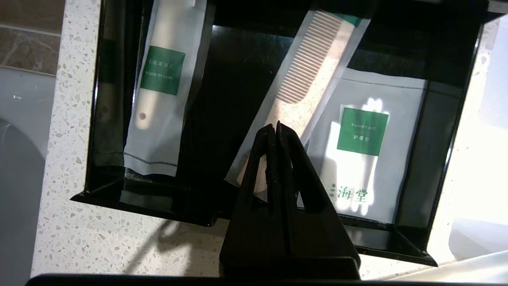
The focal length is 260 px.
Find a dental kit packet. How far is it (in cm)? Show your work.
Pixel: (163, 79)
Endpoints: (139, 81), (189, 90)
Size in pixels = √((189 - 139)² + (90 - 81)²) = 51 px
Real size ≈ 3.5 cm
Distance from the camera = focal length · real size / size in pixels = 260 · 3.5 / 51 = 17.8 cm
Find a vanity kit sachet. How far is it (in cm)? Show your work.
Pixel: (365, 143)
Endpoints: (343, 213), (376, 73)
Size in pixels = √((376 - 343)² + (213 - 73)²) = 144 px
Real size ≈ 9.7 cm
Distance from the camera = focal length · real size / size in pixels = 260 · 9.7 / 144 = 17.5 cm
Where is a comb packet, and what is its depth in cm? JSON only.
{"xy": [309, 71], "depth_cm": 17.2}
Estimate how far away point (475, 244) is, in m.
0.193
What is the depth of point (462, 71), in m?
0.143
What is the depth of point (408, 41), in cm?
16.5
